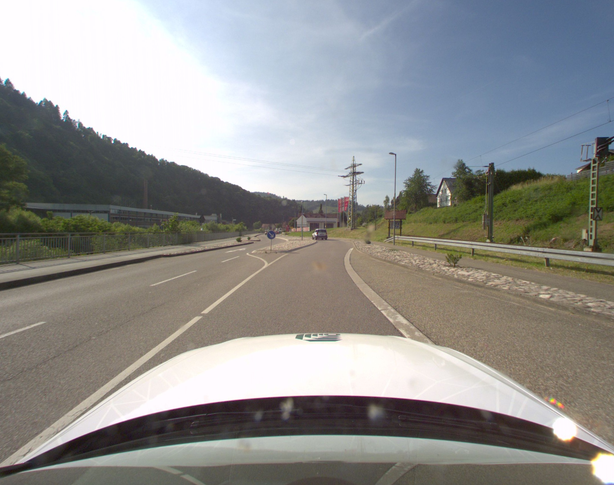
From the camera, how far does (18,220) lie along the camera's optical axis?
42804mm

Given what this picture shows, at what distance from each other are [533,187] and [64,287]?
44393 millimetres

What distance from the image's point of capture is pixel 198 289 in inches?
284

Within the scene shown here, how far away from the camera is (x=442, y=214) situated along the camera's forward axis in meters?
53.2

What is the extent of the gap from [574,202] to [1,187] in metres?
107

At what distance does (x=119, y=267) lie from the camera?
489 inches

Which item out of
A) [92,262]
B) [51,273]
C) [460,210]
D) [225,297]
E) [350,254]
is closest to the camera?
[225,297]

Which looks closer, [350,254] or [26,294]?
[26,294]

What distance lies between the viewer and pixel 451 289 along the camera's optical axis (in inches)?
262

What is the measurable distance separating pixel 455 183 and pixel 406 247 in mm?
48570

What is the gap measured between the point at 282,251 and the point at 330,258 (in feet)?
18.1

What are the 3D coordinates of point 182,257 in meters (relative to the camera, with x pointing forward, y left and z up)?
(15.78, 7.05, -0.83)

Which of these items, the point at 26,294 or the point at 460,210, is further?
the point at 460,210

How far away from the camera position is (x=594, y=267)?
812 centimetres

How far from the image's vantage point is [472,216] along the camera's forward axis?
133ft

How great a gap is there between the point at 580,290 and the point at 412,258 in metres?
6.66

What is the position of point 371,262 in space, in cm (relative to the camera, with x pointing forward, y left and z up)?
(1217, -287, -87)

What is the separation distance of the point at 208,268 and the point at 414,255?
9866mm

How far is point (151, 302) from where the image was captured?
6006 mm

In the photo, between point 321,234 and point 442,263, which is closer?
point 442,263

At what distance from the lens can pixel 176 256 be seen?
17.3 metres

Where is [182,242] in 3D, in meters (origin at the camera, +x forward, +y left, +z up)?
(27.73, 12.42, 0.01)

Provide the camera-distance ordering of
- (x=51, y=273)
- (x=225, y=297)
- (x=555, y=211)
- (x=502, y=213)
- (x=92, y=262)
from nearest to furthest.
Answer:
(x=225, y=297) → (x=51, y=273) → (x=92, y=262) → (x=555, y=211) → (x=502, y=213)
